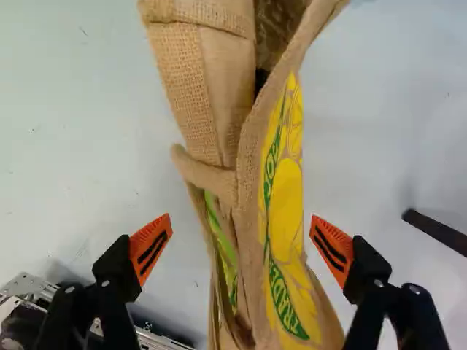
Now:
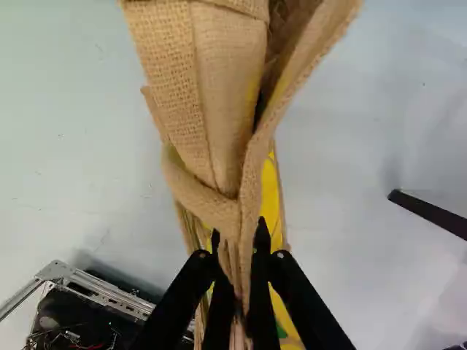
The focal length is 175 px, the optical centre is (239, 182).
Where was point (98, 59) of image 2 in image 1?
[82, 44]
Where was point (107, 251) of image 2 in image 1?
[84, 264]
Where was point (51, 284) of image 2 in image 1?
[17, 300]
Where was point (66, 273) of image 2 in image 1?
[35, 289]
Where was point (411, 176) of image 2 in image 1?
[427, 195]
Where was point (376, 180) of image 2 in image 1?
[390, 198]
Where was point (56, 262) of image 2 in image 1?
[24, 275]
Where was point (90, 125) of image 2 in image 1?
[69, 119]
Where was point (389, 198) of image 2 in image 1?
[403, 218]
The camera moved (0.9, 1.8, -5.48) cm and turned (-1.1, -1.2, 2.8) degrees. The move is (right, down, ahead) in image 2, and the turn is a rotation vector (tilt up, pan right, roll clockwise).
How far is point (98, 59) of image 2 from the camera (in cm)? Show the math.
Match in image 1: (82, 44)
Lens distortion: too large to triangulate
Estimated depth ≈ 36.1 cm
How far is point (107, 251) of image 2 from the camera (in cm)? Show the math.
Match in image 1: (84, 264)
Lens distortion: small
Corrected for the turn = (84, 264) rotated by (1.1, 1.2, -2.8) degrees = (96, 266)
Disparity in y = 266 − 251 = 15 px
Pixels from centre = 266 − 182 = 84 px
Depth = (focal length × move down − pixels from centre × move ahead) ÷ disparity = (175 × 1.8 − 84 × (-5.48)) ÷ 15 = (315 − (-460.32)) ÷ 15 = 775.32 ÷ 15 = 51.7 cm
